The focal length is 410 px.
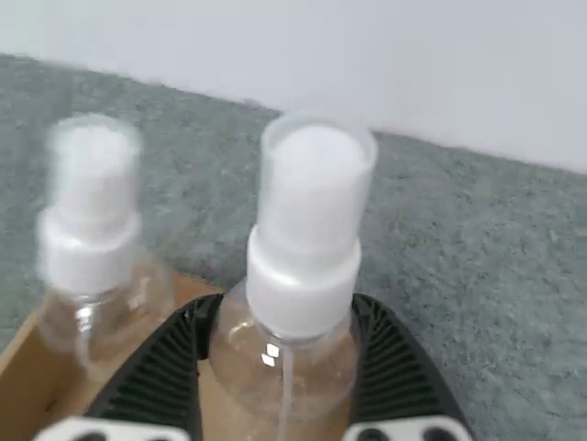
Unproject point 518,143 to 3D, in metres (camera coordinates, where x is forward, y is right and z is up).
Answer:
(0.413, 0.216, 0.077)

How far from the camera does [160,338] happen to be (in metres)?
0.100

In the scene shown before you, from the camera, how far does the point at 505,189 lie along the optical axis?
1.210 feet

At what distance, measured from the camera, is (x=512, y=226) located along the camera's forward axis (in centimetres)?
34.6

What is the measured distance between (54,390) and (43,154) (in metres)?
0.206

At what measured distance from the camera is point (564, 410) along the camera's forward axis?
276mm

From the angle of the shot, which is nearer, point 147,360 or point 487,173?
point 147,360

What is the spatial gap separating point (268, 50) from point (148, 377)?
1.150 feet

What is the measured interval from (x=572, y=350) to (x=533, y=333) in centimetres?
3.1

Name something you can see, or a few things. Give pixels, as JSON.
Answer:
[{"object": "capped bottle", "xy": [303, 248]}]

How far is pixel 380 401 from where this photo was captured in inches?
3.32

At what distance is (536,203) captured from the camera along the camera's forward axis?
14.40 inches

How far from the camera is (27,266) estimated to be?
286 mm

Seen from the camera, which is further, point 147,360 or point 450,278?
point 450,278

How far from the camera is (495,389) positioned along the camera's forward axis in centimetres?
27.8

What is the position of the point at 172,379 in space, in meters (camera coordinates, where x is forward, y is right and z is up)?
(0.090, -0.028, -0.034)

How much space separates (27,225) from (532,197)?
41.1 centimetres
